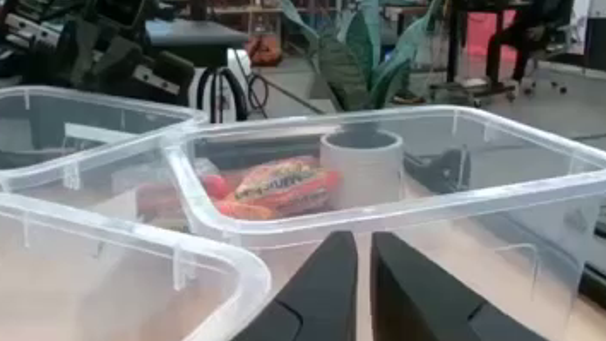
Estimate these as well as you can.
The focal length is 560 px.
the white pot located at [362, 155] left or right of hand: Right.
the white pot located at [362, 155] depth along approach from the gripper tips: 0.338 metres.
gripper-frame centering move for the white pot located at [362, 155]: Right: 0.034 metres, down: 0.101 metres.
